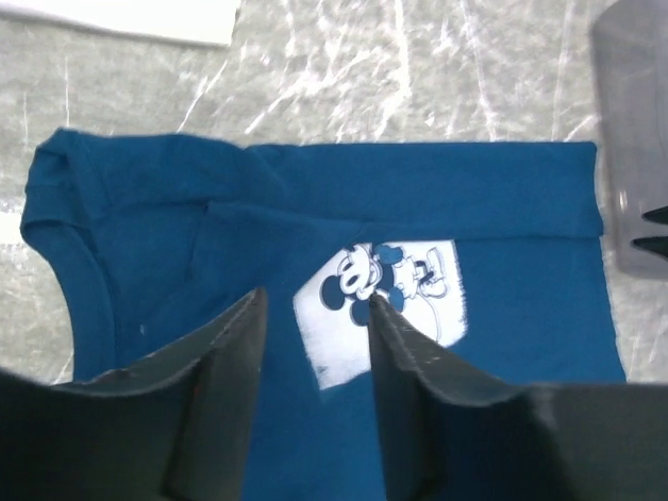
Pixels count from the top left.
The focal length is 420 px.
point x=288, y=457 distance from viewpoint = 12.2 inches
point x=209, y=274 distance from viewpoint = 11.7 inches
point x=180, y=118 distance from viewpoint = 12.1 inches
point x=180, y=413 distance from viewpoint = 2.8 inches
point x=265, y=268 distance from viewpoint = 12.5 inches
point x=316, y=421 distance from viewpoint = 12.8 inches
